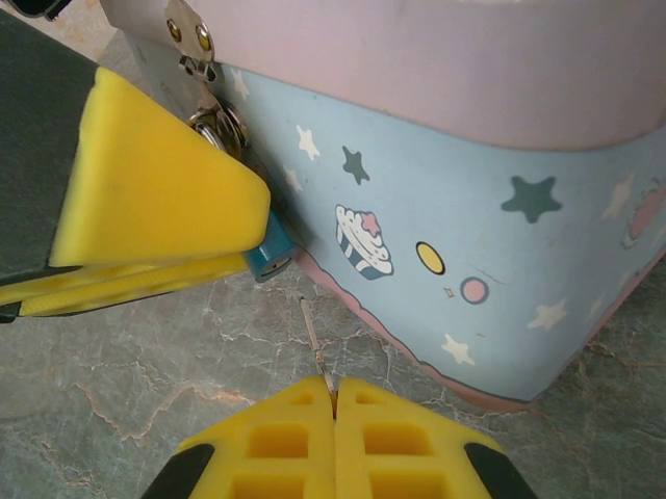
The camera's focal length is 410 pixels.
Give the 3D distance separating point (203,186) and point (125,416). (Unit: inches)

9 inches

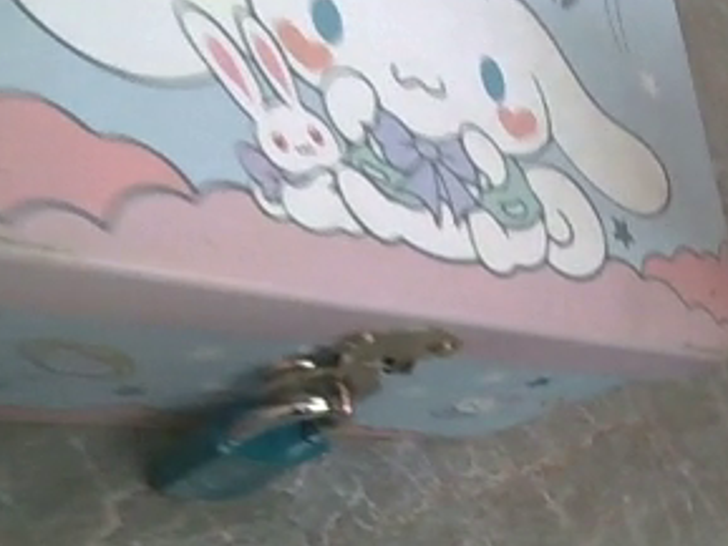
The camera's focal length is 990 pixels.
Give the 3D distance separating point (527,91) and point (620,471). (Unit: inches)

5 inches

